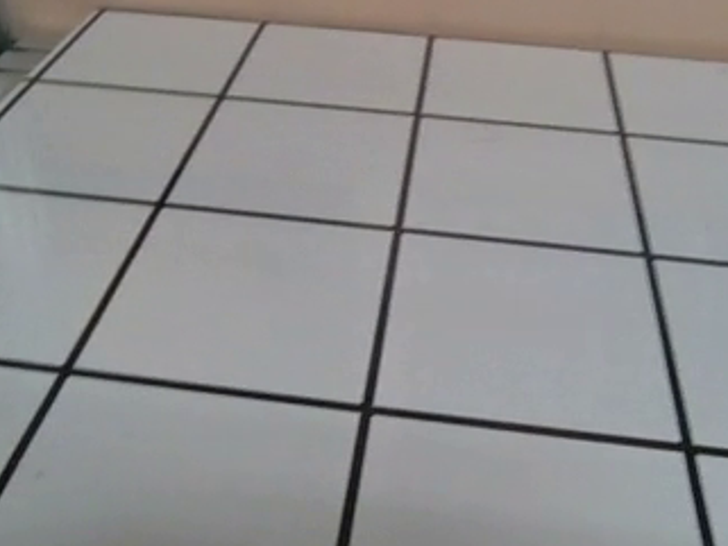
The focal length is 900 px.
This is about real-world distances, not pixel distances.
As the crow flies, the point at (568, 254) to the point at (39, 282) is 202 millimeters.
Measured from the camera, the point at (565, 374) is 301 millimeters away.
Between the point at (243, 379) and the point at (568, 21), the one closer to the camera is the point at (243, 379).
